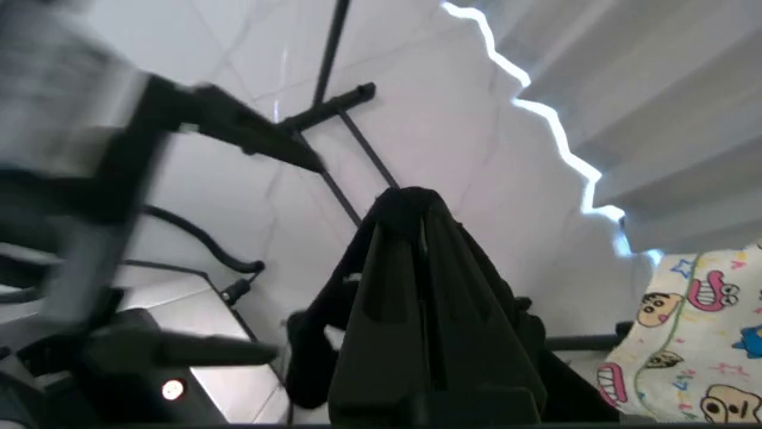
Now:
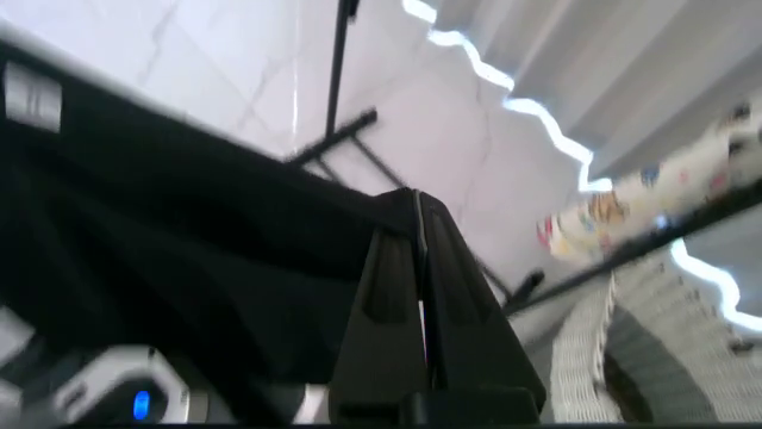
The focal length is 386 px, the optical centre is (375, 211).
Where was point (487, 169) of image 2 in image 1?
[488, 172]
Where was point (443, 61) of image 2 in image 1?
[457, 36]
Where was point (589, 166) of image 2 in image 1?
[596, 185]
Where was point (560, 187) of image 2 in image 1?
[561, 204]
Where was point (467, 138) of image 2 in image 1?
[471, 133]
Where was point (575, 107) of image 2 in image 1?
[595, 118]
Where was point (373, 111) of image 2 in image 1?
[371, 86]
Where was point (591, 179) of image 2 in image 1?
[596, 204]
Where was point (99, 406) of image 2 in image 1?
out of view
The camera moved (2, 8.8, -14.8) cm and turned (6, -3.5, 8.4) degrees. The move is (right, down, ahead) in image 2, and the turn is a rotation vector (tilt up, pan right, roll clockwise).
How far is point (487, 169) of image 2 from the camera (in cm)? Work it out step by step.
In image 1: (488, 172)
Lens distortion: small
With the camera's turn undone = (488, 172) rotated by (-6, 3.5, -8.4) degrees = (509, 194)
Disparity in y = 194 − 169 = 25 px
Pixels from centre = 194 − 211 = -17 px
Depth = (focal length × move down − pixels from centre × move ahead) / disparity = (386 × 8.8 − (-17) × (-14.8)) / 25 = (3396.8 − 251.6) / 25 = 3145.2 / 25 = 125.8 cm
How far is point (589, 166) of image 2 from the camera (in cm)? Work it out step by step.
In image 1: (596, 185)
Lens distortion: small
With the camera's turn undone = (596, 185) rotated by (-6, 3.5, -8.4) degrees = (623, 190)
Disparity in x = 623 − 589 = 34 px
Pixels from centre = 623 − 375 = 248 px
Depth = (focal length × move right − pixels from centre × move ahead) / disparity = (386 × 2 − 248 × (-14.8)) / 34 = (772 − (-3670.4)) / 34 = 4442.4 / 34 = 130.7 cm
